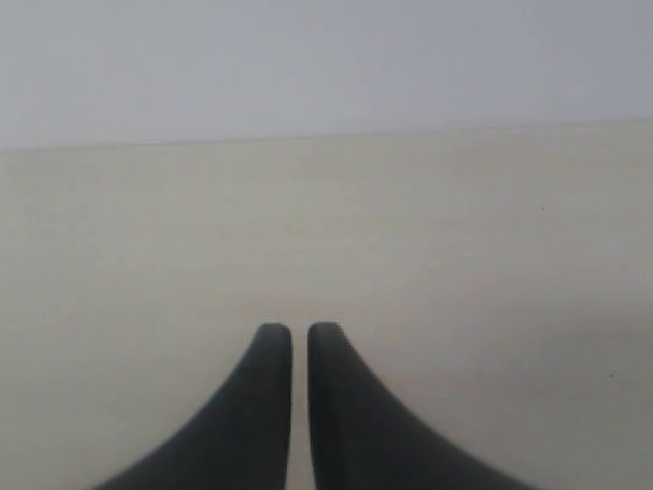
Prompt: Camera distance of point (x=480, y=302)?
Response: 42.8 cm.

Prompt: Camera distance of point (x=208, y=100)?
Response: 67.9 cm.

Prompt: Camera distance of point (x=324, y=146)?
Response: 67.7 cm.

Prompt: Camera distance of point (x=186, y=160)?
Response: 67.2 cm.

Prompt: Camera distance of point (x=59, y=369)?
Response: 39.7 cm.

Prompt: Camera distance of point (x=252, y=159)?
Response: 66.2 cm.

